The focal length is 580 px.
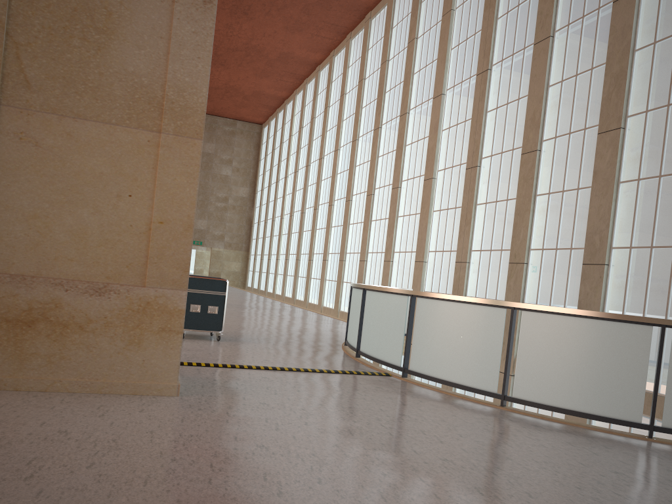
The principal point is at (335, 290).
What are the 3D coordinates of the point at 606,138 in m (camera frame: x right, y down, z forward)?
(7.09, -3.97, 15.24)

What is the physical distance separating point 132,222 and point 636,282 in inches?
466

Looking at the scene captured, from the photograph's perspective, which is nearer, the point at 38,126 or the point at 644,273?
the point at 38,126

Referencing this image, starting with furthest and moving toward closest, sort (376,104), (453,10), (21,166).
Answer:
1. (376,104)
2. (453,10)
3. (21,166)

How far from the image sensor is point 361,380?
10.8 metres

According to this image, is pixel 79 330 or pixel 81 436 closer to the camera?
pixel 81 436

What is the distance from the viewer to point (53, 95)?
7.33 meters

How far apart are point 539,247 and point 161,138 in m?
13.0

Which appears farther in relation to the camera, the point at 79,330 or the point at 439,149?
the point at 439,149

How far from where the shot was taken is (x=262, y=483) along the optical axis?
505 centimetres

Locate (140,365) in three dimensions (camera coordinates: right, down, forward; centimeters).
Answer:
(-263, 102, 781)

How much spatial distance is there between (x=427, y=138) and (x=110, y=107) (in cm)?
1952

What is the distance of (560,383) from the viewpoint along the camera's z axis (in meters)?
9.09

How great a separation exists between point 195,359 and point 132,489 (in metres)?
6.63

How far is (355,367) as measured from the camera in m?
12.4

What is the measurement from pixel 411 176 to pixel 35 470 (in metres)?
23.5

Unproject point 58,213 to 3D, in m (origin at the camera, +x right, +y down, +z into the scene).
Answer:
(-3.54, -0.98, 7.41)

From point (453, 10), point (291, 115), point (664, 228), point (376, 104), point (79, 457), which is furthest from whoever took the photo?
point (291, 115)

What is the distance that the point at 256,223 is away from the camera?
60302mm

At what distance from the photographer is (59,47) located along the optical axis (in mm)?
7319

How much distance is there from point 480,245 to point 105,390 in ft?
51.1

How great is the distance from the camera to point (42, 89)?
7282mm

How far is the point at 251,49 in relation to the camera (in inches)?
1619
